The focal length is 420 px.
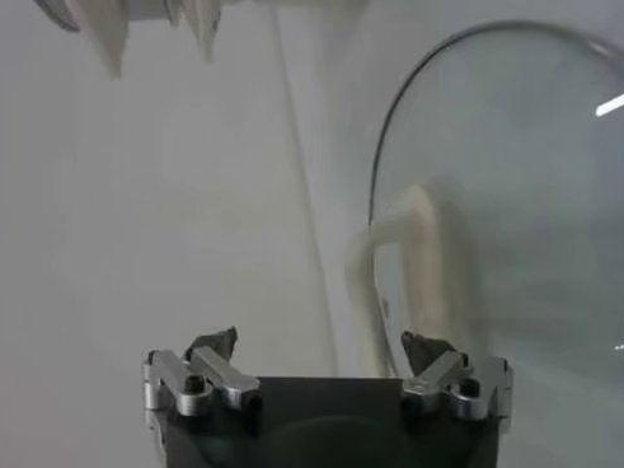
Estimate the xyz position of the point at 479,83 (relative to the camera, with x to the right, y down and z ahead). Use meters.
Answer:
(0.089, -0.079, 0.222)

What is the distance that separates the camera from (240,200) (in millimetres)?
590

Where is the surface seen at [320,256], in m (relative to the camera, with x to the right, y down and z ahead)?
(0.012, 0.031, 0.579)

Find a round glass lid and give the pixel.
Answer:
(530, 204)

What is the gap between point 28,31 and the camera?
0.547 m

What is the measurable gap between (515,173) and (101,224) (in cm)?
50.8

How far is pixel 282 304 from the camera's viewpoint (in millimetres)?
587

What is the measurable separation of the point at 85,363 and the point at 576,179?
1.845ft

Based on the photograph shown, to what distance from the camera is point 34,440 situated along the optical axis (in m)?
0.502

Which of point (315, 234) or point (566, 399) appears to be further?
point (315, 234)

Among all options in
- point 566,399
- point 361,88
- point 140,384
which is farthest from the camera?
point 140,384

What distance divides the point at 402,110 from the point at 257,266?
0.343 meters

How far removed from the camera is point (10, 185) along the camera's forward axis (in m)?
0.525

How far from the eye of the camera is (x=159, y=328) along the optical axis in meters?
0.549

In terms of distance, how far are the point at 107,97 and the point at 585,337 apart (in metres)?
0.597

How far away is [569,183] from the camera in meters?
0.177

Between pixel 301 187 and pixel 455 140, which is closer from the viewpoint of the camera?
pixel 455 140

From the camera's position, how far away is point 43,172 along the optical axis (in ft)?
1.757
